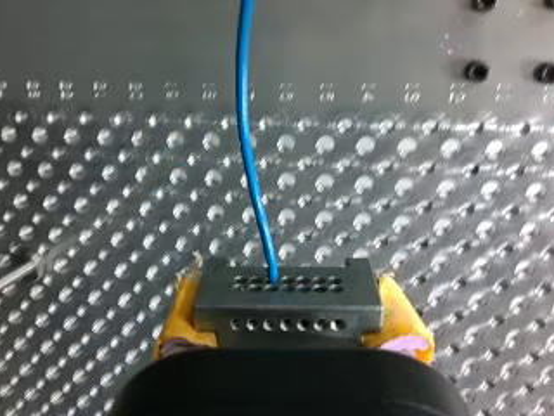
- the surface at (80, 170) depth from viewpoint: 29 centimetres.
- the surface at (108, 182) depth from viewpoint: 29 centimetres.
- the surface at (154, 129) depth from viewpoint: 28 centimetres.
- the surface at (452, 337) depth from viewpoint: 28 centimetres.
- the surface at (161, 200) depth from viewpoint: 29 centimetres.
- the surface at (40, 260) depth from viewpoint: 32 centimetres.
